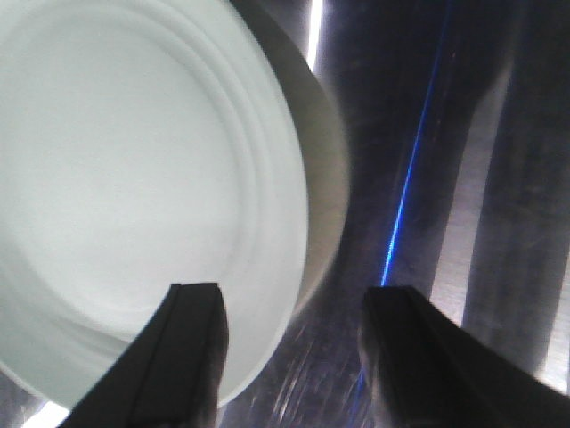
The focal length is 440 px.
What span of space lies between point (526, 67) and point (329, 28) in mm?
68

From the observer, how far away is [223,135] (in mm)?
182

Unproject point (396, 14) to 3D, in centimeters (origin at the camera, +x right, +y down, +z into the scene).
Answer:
(3.9, -6.4, 15.5)

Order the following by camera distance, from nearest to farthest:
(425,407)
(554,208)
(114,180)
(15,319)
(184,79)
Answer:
(425,407) < (554,208) < (184,79) < (114,180) < (15,319)

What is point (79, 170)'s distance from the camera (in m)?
0.213

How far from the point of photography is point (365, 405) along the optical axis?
19.7cm

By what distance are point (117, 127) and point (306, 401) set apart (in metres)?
0.154

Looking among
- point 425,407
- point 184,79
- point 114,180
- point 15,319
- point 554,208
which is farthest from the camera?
point 15,319

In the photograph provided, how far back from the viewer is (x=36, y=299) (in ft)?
0.763

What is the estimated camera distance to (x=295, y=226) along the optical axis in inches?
6.82

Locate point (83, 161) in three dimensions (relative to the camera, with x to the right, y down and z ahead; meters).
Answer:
(-0.095, -0.018, 0.211)

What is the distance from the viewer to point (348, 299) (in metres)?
0.188

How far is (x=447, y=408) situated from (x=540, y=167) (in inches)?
4.46

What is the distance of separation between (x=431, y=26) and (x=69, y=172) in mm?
173

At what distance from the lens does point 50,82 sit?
204mm

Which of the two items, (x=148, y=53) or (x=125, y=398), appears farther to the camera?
(x=148, y=53)

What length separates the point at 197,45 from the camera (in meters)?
0.174

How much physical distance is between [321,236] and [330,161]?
32 mm

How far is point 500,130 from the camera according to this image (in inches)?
6.01

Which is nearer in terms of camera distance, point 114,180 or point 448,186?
point 448,186

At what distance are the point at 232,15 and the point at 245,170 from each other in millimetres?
59

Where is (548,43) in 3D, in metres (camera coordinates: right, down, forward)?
(0.085, -0.050, 0.142)

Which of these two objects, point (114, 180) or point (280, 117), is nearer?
point (280, 117)
